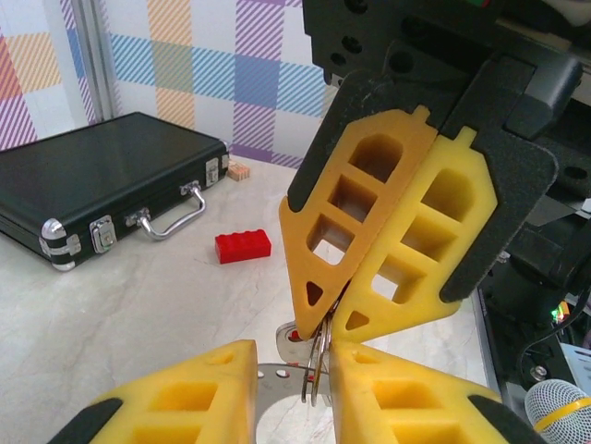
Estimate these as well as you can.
(1) Can you estimate how wide the red toy brick @ (235, 247) actually is?
a) 0.07 m b) 0.03 m
Solution: b)
(2) Can you estimate how long the red toy brick @ (235, 247) is?
a) 0.06 m b) 0.04 m
Solution: a)
(3) What's the distance between the red toy brick @ (235, 247) and the black case @ (68, 182)?
a) 0.34 m b) 0.21 m c) 0.54 m d) 0.13 m
Solution: b)
